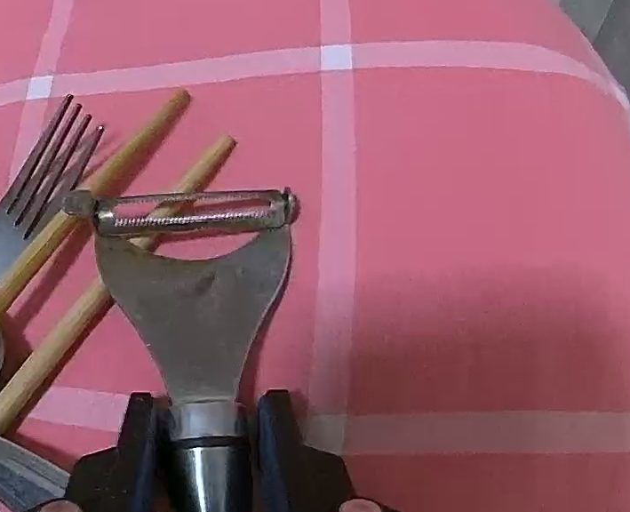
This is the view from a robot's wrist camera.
Q: How far away from the viewer does the peeler at pixel x=205, y=312 sit, in cm? No need to be exact.
A: 13 cm
Q: Is the spot at pixel x=194, y=504 set back farther from the camera than the spot at pixel x=384, y=79?
A: Nope
Q: How far do you reckon the peeler at pixel x=205, y=312 is from the spot at pixel x=194, y=504, in cm? No need to be exact.
A: 4 cm
Q: Camera-to-spot at pixel x=290, y=270 range, in cm? No need to be exact.
A: 13 cm
Q: Please determine whether the spot at pixel x=396, y=179 is closer to the camera than the spot at pixel x=180, y=362.
A: Nope
Q: distance camera the spot at pixel x=362, y=322
Report lengths in cm. No need to be exact.
A: 13 cm
